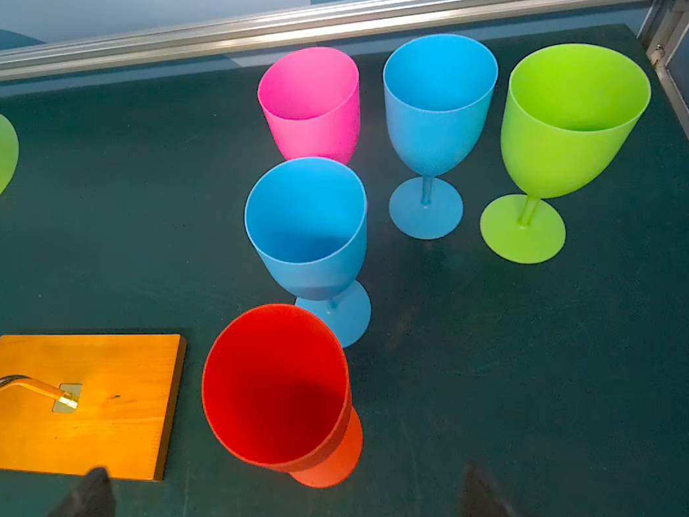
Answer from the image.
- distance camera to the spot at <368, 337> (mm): 423
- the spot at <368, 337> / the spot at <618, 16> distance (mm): 493
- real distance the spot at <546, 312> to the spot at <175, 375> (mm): 342
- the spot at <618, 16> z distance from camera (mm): 584
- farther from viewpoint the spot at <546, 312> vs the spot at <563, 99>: spot at <546, 312>
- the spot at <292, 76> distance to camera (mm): 386
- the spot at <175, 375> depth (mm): 407
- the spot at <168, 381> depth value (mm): 398
